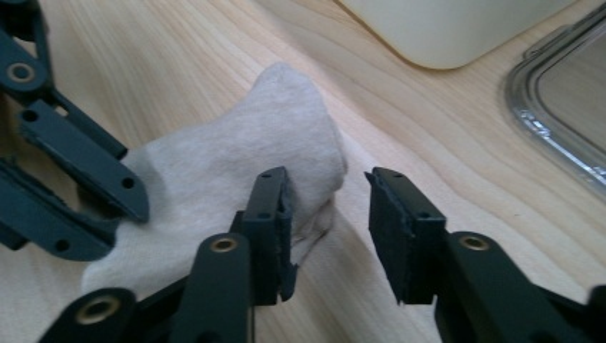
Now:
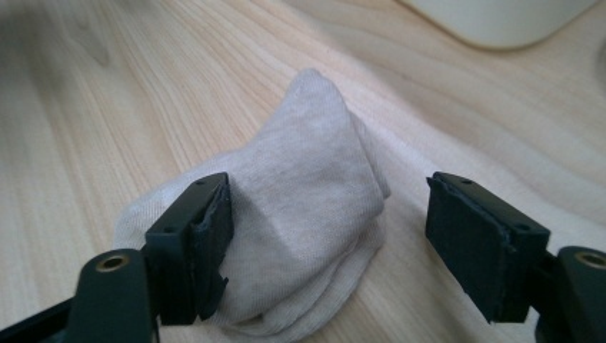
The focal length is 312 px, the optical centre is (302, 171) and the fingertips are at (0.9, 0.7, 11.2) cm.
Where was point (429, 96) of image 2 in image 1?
[372, 99]
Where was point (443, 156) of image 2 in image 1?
[380, 151]
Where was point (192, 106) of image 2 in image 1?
[144, 79]
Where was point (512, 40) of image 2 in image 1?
[440, 63]
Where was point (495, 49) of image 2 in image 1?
[427, 68]
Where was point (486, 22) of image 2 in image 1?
[422, 45]
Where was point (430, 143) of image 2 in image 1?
[370, 139]
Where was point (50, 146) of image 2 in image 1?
out of view
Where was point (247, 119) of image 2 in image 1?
[204, 99]
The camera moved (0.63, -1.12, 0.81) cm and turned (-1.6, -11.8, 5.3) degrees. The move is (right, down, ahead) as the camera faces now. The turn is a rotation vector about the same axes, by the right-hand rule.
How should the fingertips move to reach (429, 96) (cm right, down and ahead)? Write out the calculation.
Same point in image 1: (372, 99)
Lens distortion: small
Without the rotation = (372, 99) rotated by (1.6, 11.8, -5.3) degrees = (436, 75)
Parallax in y = 75 − 96 = -21 px
Pixels from centre = 75 − 171 = -96 px
Depth = (focal length × move down − pixels from centre × move ahead) ÷ parallax = (312 × (-1.12) − (-96) × 0.81) ÷ (-21) = (-349.44 − (-77.76)) ÷ (-21) = -271.68 ÷ (-21) = 12.9 cm
Right of the camera = (x − centre x) × depth ÷ focal length = (429 − 302) × 12.9 ÷ 312 = 5.3 cm
Down from the camera = (y − centre y) × depth ÷ focal length = (96 − 171) × 12.9 ÷ 312 = -3.1 cm
From the fingertips = (right, down, depth) − fingertips = (5.3, -3.1, 12.9) − (0.9, 0.7, 11.2) = (4.4, -3.8, 1.7) cm
Is that point where the fingertips would close? no
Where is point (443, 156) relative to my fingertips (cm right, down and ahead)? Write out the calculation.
Same point in image 1: (380, 151)
Lens distortion: small
Without the rotation = (380, 151) rotated by (1.6, 11.8, -5.3) degrees = (450, 129)
Parallax in y = 129 − 156 = -27 px
Pixels from centre = 129 − 171 = -42 px
Depth = (focal length × move down − pixels from centre × move ahead) ÷ parallax = (312 × (-1.12) − (-42) × 0.81) ÷ (-27) = (-349.44 − (-34.02)) ÷ (-27) = -315.42 ÷ (-27) = 11.7 cm
Right of the camera = (x − centre x) × depth ÷ focal length = (443 − 302) × 11.7 ÷ 312 = 5.3 cm
Down from the camera = (y − centre y) × depth ÷ focal length = (156 − 171) × 11.7 ÷ 312 = -0.6 cm
From the fingertips = (right, down, depth) − fingertips = (5.3, -0.6, 11.7) − (0.9, 0.7, 11.2) = (4.4, -1.3, 0.5) cm
Is that point where the fingertips would close? maybe
